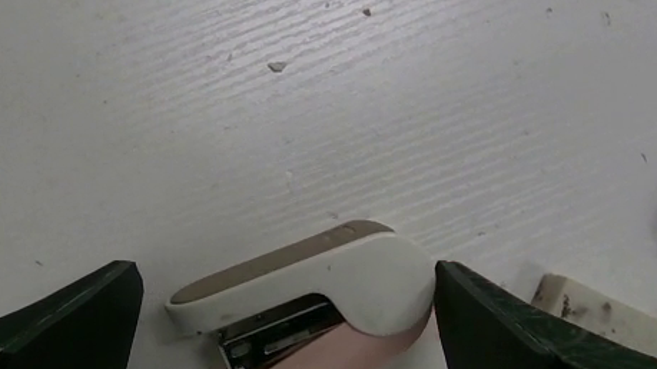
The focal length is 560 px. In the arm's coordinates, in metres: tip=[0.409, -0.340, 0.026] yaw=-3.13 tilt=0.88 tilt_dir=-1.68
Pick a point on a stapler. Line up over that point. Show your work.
Stapler: at (304, 318)
Spot straight below the gripper: (284, 272)
Offset right in the picture ≈ 0.004 m
Offset up in the picture ≈ -0.010 m
Picture right, in the arm's axes = (cos(yaw), sin(yaw)) = (cos(-3.13), sin(-3.13)) = (-1.000, -0.012)
Picture up, in the arm's axes = (-sin(yaw), cos(yaw)) = (0.012, -1.000)
Move = offset right × picture right + offset up × picture up = 0.004 × (-1.000, -0.012) + (-0.010) × (0.012, -1.000) = (-0.004, 0.010) m
New position = tip + move = (0.409, -0.340) + (-0.004, 0.010) = (0.405, -0.330) m
Distance to move = √((-0.004)² + 0.010²) = 0.011 m
Lined up before moving (within 0.02 m)? 0.011 < 0.02, so yes
